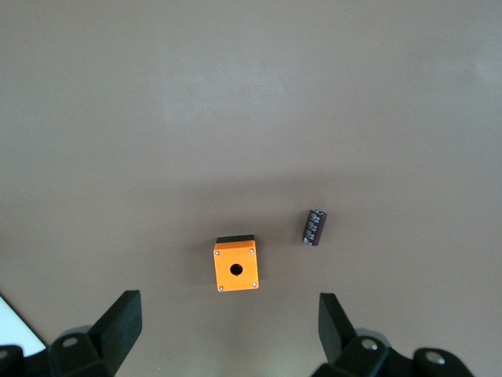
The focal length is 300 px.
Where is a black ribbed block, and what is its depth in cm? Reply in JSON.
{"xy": [314, 228], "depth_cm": 54.5}
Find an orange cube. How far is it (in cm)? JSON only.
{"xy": [236, 267], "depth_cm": 53.1}
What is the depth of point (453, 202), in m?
0.566
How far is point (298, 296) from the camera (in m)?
0.597
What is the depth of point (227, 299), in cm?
59.4
